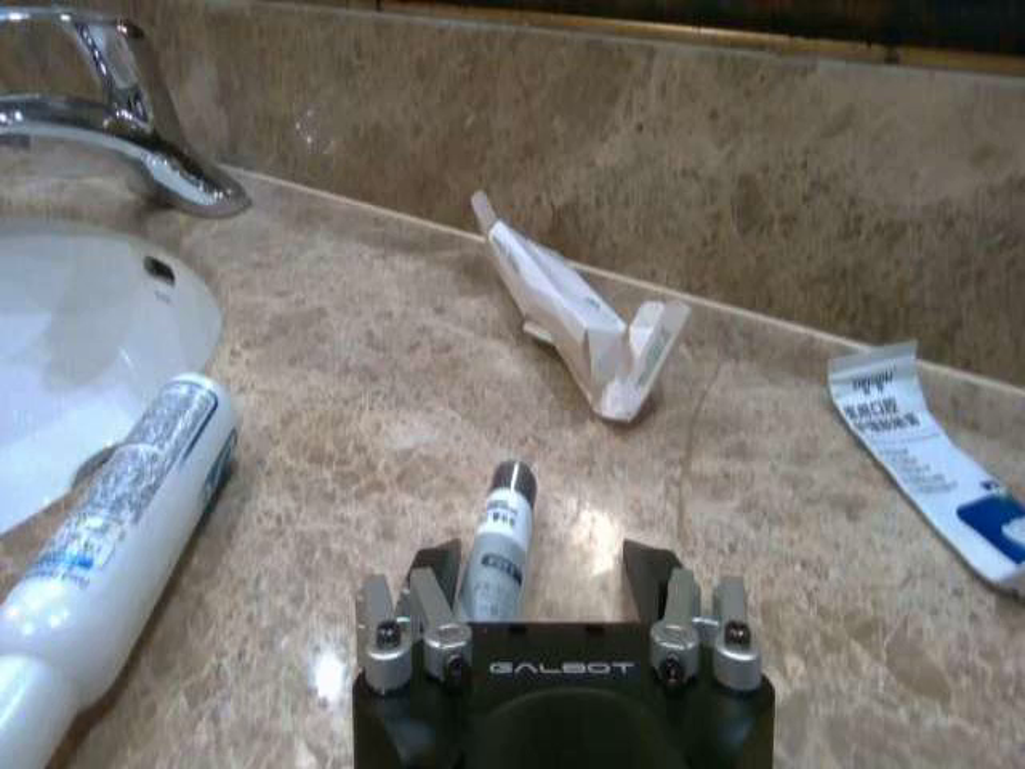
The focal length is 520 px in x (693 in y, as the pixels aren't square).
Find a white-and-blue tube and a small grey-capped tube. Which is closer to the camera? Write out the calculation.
White-and-blue tube: at (929, 463), depth ≈ 26.3 cm
Small grey-capped tube: at (498, 548), depth ≈ 19.3 cm
Depths: 19.3 < 26.3
Closer: small grey-capped tube
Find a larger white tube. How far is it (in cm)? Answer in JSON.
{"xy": [112, 535], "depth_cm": 18.5}
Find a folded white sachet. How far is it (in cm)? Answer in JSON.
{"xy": [577, 322], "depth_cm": 27.0}
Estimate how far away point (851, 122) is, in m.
0.295
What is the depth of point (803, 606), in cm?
21.2
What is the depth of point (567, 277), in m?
0.337
